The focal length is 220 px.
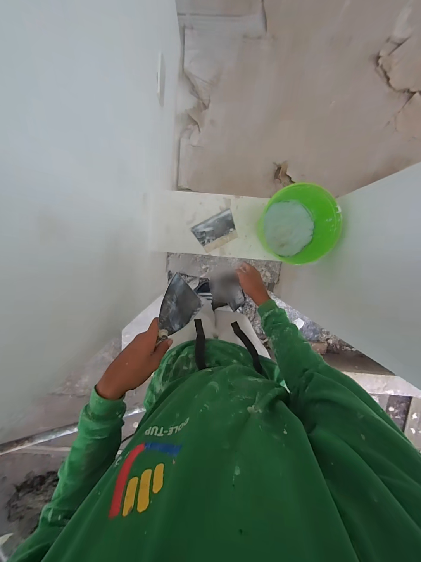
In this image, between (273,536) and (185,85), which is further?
(185,85)

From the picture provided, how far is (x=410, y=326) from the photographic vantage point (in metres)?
0.381

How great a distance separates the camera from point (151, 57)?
2.033 feet

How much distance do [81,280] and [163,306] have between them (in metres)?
0.206

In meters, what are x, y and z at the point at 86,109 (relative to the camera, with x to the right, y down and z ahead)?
(-0.248, -0.343, 0.450)

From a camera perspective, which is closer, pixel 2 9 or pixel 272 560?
pixel 272 560

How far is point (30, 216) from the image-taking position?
1.199 feet

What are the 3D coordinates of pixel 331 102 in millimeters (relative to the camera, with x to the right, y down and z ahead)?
(548, -808, 1019)

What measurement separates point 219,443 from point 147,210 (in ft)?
2.074

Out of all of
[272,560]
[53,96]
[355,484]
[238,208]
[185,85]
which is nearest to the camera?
[272,560]

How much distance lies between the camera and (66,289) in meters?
0.443

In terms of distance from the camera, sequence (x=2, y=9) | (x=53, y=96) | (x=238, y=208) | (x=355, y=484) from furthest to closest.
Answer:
(x=238, y=208) → (x=53, y=96) → (x=2, y=9) → (x=355, y=484)

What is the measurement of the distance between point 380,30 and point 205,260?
4.093 ft

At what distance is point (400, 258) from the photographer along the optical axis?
40.1 cm

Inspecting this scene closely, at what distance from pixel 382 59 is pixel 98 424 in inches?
63.84

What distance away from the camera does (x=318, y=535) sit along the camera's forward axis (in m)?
0.165

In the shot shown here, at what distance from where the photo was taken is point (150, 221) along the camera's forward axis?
73.3 cm

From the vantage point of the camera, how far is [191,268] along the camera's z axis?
1.171 metres

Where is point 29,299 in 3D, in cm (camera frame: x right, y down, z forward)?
(-30.0, 3.1, 37.3)

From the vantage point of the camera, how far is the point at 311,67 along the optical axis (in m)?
0.985

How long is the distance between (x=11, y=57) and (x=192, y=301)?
19.03 inches

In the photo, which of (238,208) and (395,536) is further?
(238,208)

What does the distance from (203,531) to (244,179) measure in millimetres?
1146
